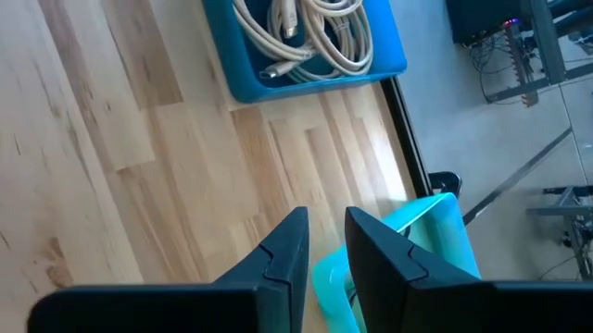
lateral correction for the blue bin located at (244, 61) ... left
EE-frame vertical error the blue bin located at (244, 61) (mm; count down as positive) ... -49
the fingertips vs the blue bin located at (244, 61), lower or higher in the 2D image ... lower
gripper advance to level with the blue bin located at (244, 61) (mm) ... 206
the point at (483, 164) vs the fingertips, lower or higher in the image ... higher
